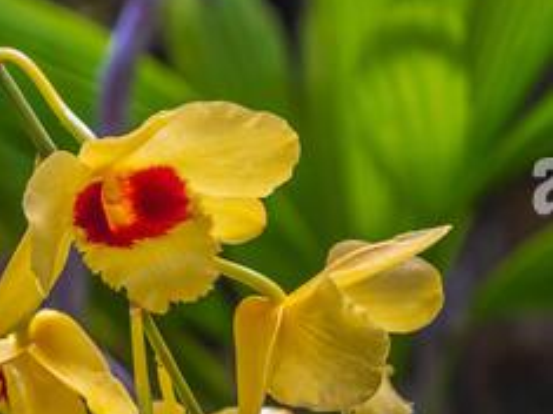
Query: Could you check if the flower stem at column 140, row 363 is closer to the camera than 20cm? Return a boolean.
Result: False
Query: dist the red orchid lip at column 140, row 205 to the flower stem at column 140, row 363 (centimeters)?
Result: 3.1
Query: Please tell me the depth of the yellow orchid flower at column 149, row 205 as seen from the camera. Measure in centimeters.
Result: 35.2
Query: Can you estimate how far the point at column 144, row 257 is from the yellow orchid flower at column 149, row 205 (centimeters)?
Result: 0.9
